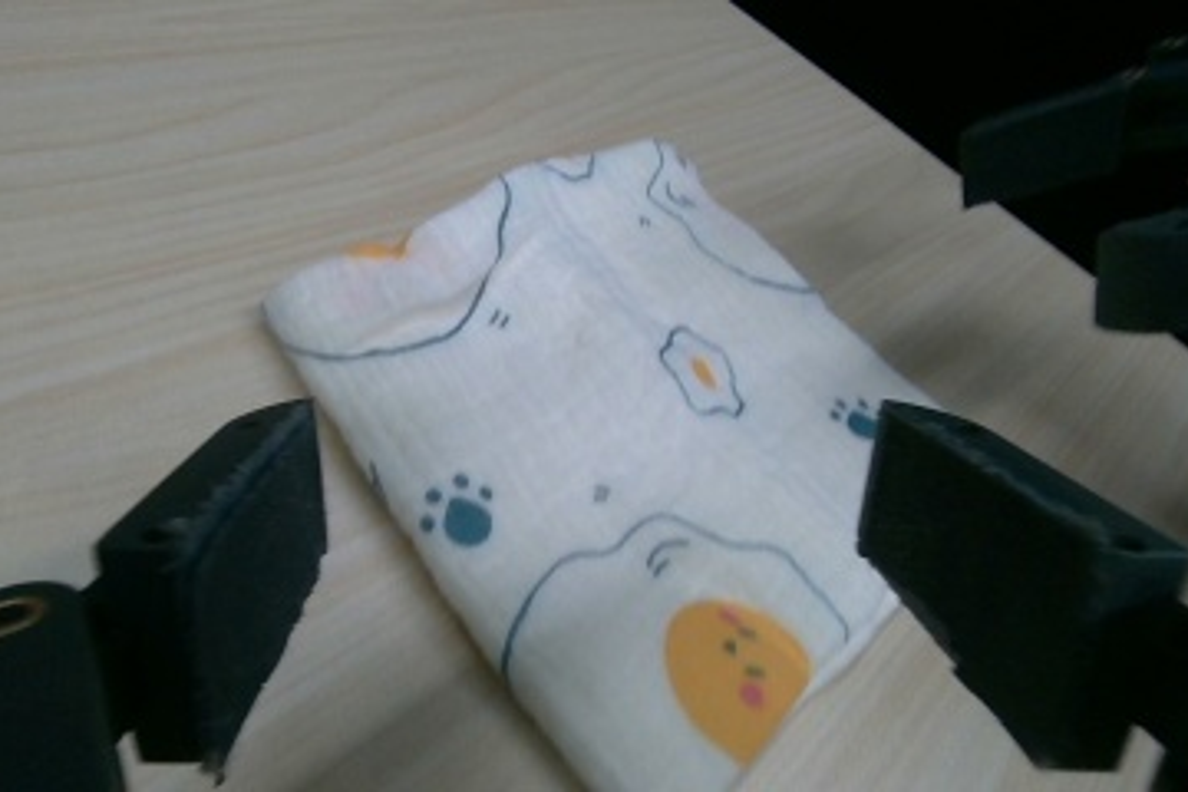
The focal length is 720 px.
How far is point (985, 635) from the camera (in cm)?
7.5
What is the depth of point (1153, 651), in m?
0.062
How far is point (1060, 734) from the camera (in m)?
0.066
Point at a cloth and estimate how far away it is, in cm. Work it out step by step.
Location: (585, 374)
Edge pixels: (472, 200), (819, 686)
Size in pixels = √((819 − 472)² + (686 − 200)²) = 597 px
Physical size ≈ 14.1 cm
Depth = focal length × physical size ÷ size in pixels = 720 × 14.1 ÷ 597 = 17.0 cm
